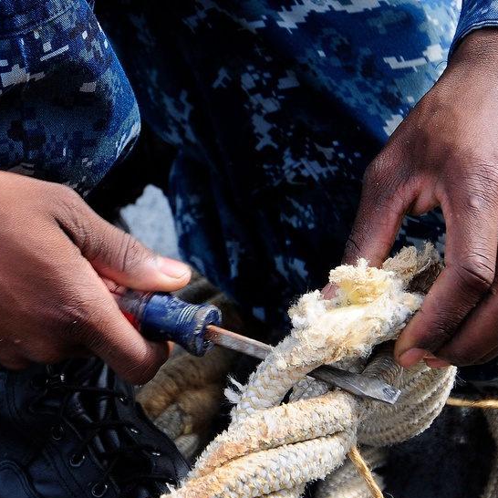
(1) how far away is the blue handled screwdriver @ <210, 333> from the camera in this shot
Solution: 64.9 cm
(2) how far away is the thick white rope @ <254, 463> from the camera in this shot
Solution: 60.6 cm
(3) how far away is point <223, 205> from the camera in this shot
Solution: 90.7 cm
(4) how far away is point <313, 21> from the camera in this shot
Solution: 79.0 cm
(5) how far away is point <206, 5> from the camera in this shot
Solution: 80.7 cm
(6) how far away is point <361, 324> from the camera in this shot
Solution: 63.6 cm
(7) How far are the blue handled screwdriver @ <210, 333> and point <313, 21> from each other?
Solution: 25.9 cm
